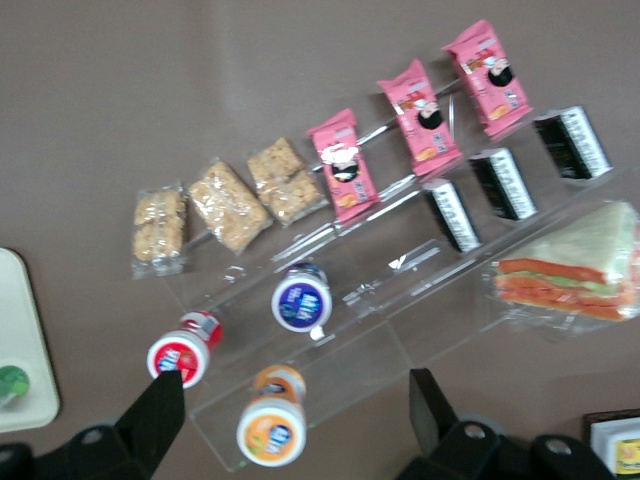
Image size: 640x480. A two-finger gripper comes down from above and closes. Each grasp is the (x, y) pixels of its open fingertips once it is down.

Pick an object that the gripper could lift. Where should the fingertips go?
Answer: [[318, 180], [370, 161]]

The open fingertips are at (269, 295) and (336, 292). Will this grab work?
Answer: Yes

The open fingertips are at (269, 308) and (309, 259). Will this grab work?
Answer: Yes

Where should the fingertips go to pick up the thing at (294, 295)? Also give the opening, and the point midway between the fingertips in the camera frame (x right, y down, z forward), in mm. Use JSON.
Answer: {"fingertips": [[265, 289], [340, 302]], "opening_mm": 77, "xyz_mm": [-22, 56, 394]}

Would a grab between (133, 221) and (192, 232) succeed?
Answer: Yes

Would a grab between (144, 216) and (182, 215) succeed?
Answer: No

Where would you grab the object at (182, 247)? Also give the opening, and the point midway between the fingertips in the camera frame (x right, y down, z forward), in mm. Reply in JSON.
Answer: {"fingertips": [[129, 233], [193, 229]], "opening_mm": 85, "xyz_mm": [-214, -13, 505]}

